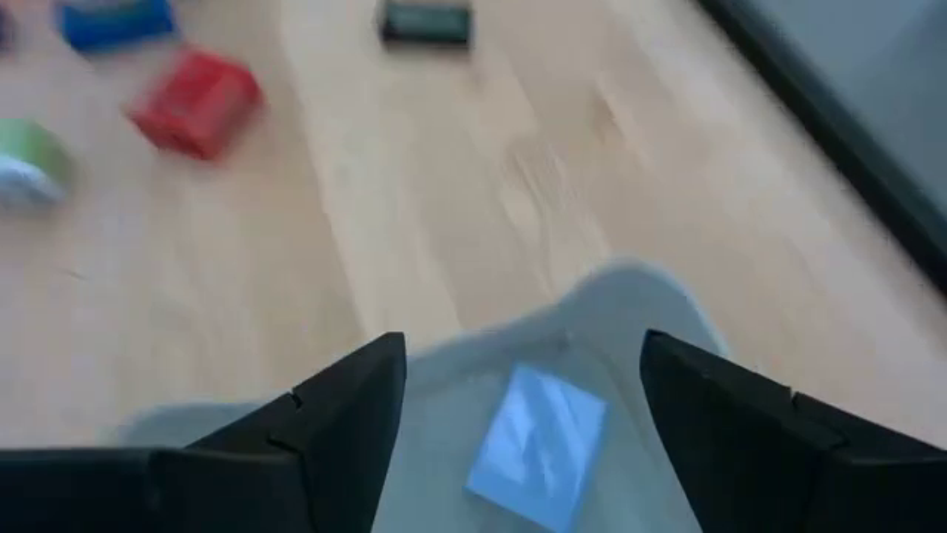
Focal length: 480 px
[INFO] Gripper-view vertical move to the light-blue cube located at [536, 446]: down
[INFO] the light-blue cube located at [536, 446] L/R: right
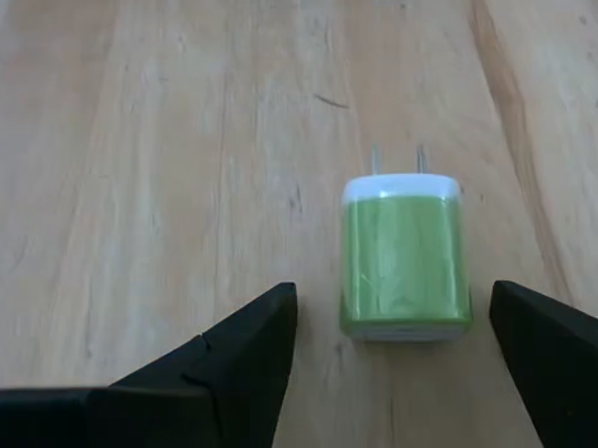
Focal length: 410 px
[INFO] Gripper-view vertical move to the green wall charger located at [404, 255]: up
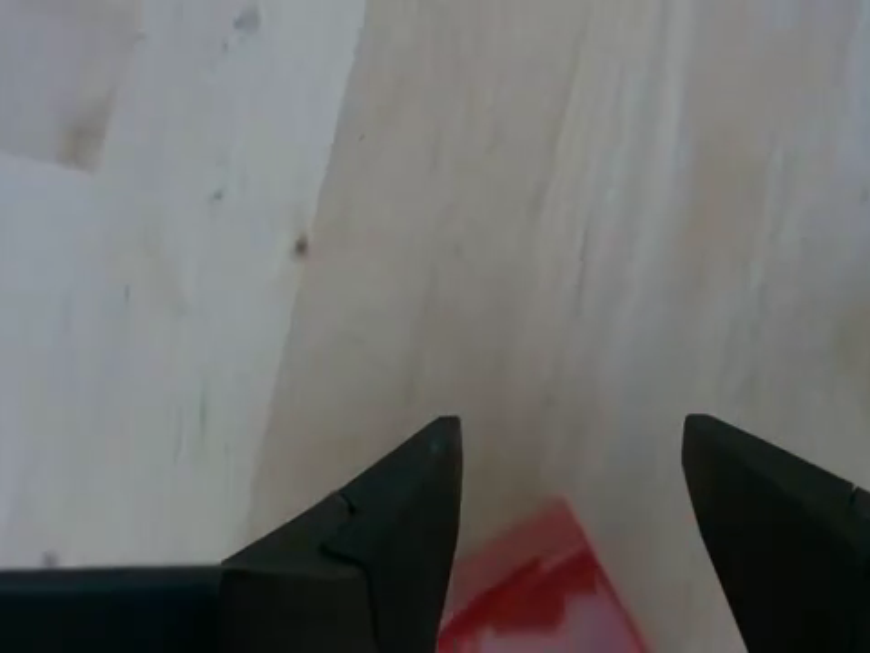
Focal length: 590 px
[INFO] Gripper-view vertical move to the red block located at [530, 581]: down
